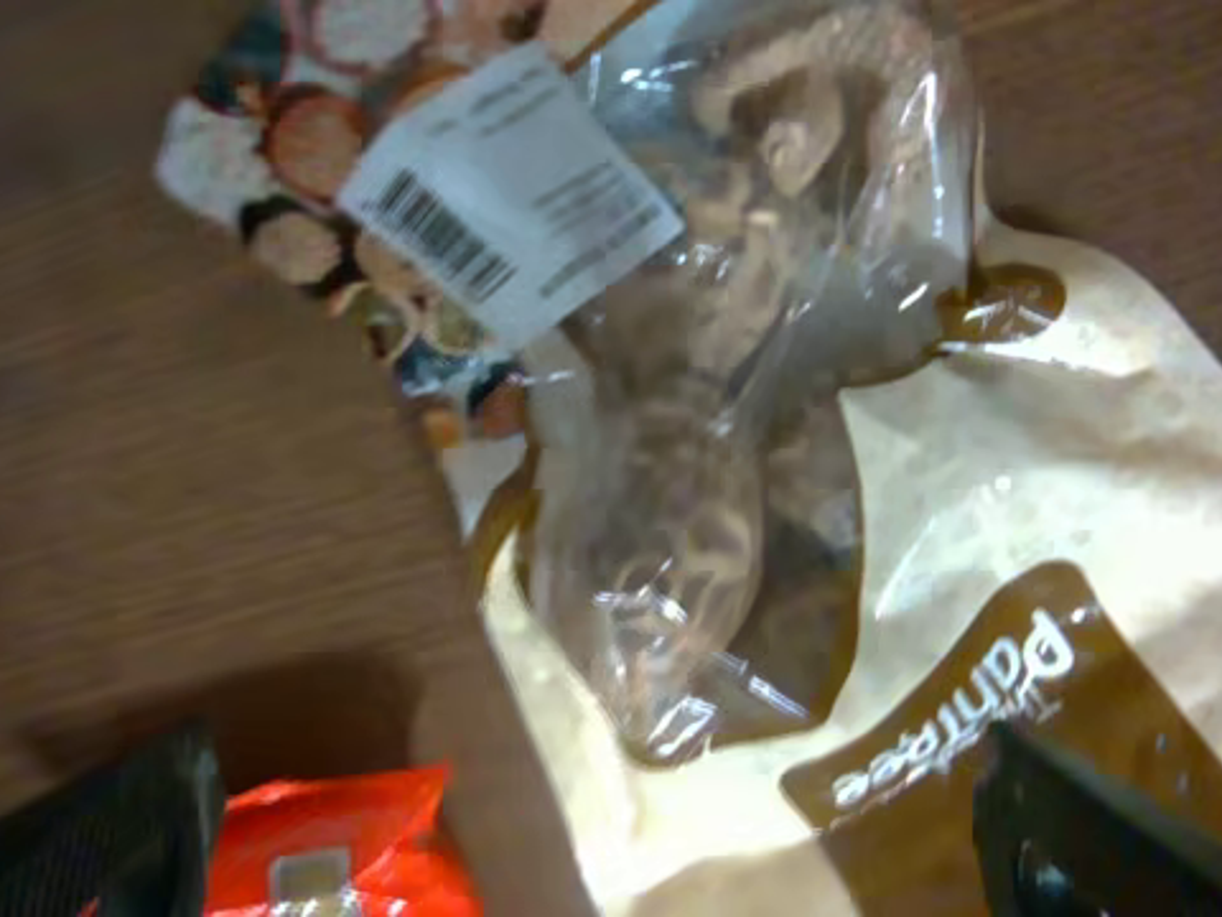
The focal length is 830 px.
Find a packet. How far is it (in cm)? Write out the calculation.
Pixel: (902, 505)
Endpoints: (501, 662), (1197, 342)
Size in pixels = √((1197 - 501)² + (662 - 342)²) = 766 px
Actual size ≈ 13.9 cm
Depth = focal length · actual size / size in pixels = 830 · 13.9 / 766 = 15.1 cm
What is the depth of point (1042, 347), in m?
0.148
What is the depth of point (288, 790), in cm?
17.4
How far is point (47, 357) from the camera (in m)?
0.190
